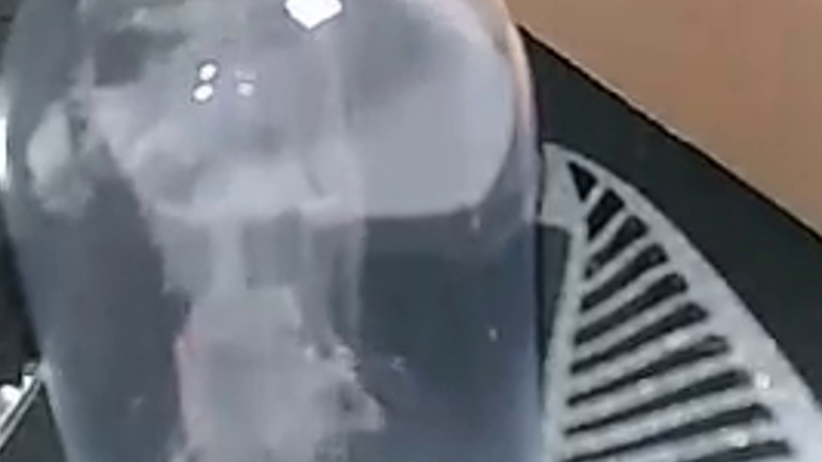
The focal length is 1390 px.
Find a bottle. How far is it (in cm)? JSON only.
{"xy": [266, 137], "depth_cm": 10.6}
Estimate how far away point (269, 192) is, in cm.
10.7
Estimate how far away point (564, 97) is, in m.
0.255
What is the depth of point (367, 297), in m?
0.111
